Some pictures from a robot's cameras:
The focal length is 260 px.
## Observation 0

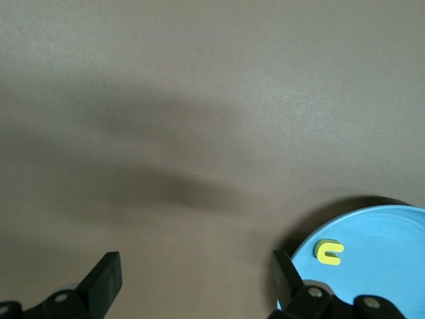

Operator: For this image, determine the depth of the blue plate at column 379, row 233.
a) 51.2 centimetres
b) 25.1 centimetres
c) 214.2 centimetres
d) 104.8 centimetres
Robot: b
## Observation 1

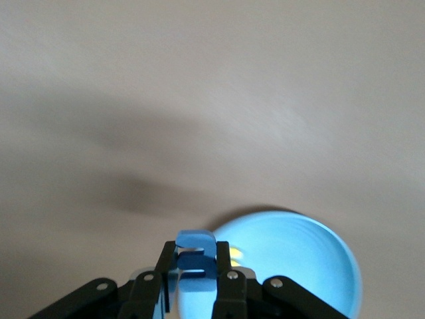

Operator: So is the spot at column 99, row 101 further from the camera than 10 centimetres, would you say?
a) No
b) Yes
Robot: b
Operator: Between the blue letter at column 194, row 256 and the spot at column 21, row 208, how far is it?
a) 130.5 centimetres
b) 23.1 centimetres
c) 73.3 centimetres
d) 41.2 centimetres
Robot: b
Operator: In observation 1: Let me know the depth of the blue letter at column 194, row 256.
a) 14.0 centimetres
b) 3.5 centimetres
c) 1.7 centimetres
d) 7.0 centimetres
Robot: a
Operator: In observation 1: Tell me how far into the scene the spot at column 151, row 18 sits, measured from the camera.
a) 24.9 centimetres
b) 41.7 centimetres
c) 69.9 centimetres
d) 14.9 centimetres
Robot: a
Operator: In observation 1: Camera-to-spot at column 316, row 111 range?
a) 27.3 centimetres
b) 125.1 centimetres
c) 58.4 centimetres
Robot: a
